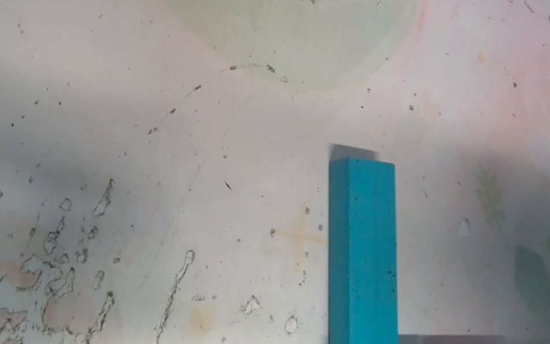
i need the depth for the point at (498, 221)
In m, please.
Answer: 0.272 m
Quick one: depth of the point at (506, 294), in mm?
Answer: 267 mm
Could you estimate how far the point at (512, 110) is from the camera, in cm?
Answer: 29.2 cm
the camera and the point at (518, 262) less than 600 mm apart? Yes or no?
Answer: Yes
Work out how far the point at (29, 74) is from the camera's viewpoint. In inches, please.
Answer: 5.5 in
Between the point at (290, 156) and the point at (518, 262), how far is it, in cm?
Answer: 16.5 cm
